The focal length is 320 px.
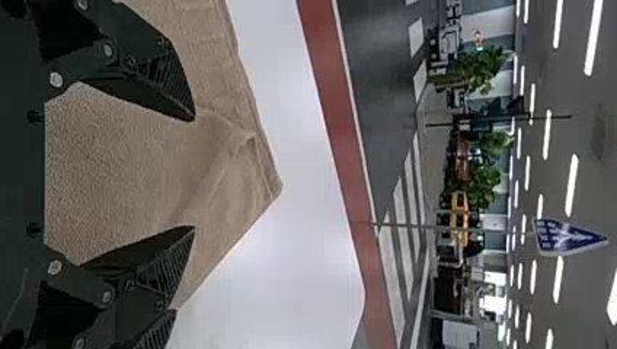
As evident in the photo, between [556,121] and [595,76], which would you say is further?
[556,121]

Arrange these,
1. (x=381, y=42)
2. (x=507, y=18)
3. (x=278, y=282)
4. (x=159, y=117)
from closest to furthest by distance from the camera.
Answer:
(x=159, y=117)
(x=278, y=282)
(x=381, y=42)
(x=507, y=18)

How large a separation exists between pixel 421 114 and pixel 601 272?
3822 mm

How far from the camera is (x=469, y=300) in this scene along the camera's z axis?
9213mm

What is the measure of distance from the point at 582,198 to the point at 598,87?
1838mm

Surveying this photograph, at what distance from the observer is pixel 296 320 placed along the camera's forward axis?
19.49 inches

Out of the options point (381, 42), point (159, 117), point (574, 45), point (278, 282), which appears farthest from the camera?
point (574, 45)

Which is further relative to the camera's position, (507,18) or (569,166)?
(507,18)

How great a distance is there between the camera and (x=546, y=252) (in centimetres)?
259.2

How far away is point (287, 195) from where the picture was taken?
471 mm

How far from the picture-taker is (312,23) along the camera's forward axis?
93.24 inches

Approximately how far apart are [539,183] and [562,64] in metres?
3.598

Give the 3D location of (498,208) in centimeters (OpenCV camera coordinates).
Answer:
(913.7, 171.2, 1507.8)

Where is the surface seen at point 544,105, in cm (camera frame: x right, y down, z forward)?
(586.4, -168.5, 774.4)

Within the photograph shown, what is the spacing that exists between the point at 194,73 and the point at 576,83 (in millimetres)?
7198

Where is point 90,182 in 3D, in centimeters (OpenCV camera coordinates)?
(-15.7, 0.7, 22.5)

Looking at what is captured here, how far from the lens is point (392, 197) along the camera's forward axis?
4.534 meters

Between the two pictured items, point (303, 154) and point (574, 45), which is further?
point (574, 45)

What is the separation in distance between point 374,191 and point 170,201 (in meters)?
3.627

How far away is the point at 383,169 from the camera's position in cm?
413.7

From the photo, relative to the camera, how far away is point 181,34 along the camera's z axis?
0.972 feet

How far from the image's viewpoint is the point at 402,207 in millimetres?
5048

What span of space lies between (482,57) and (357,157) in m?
6.858
